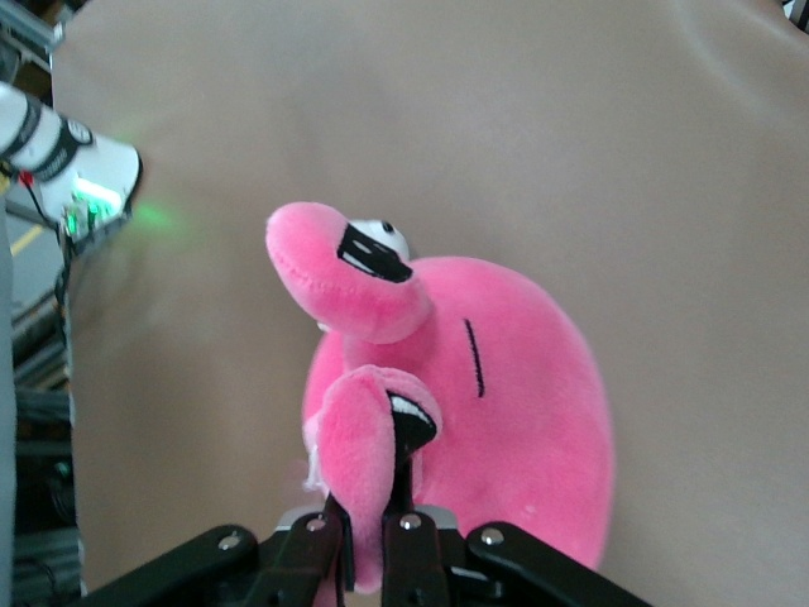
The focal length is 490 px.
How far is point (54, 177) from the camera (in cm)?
86.0
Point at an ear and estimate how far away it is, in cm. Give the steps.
Pixel: (352, 283)
Opposite edges: (268, 225), (416, 327)
Size in pixels = sqrt((416 - 268)**2 + (327 - 225)**2) = 180 px
Real size ~ 5.0 cm
Depth = focal length * real size / size in pixels = 490 * 5.0 / 180 = 13.6 cm
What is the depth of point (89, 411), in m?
0.830
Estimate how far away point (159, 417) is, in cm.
75.0
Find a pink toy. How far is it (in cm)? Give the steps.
Pixel: (453, 344)
Opposite edges: (304, 411), (590, 356)
Size in pixels = sqrt((590 - 304)**2 + (411 - 356)**2) = 291 px
Real size ~ 9.9 cm
Depth = focal length * real size / size in pixels = 490 * 9.9 / 291 = 16.7 cm
